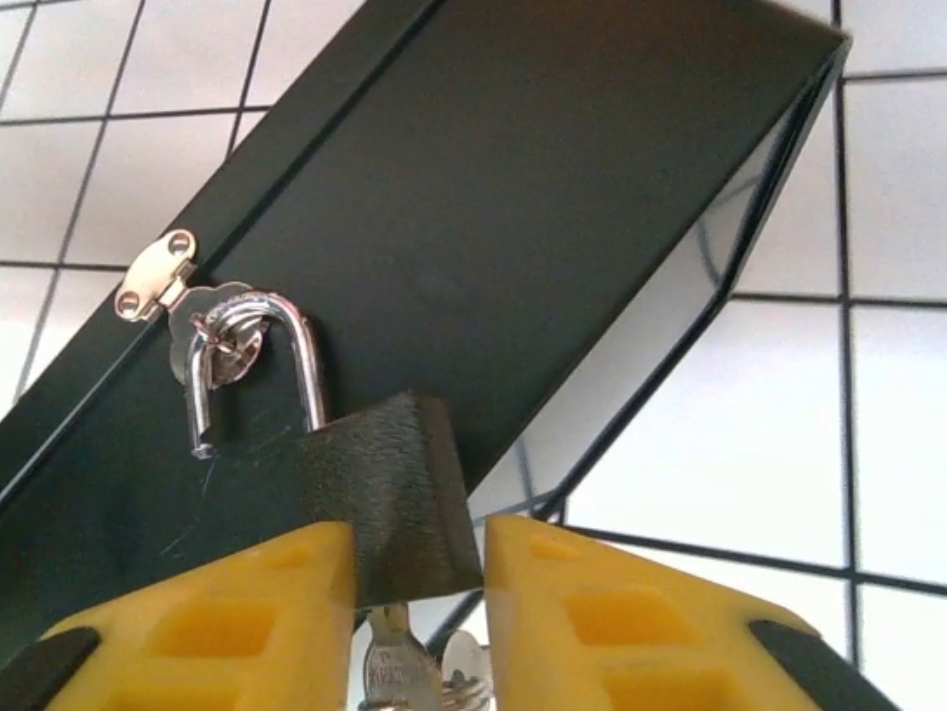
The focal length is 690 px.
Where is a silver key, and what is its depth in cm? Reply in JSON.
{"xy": [398, 668], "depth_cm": 9.7}
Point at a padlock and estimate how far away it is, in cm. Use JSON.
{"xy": [379, 471], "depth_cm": 10.4}
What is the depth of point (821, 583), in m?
0.24
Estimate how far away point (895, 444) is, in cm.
24.3
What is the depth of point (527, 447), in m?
0.13
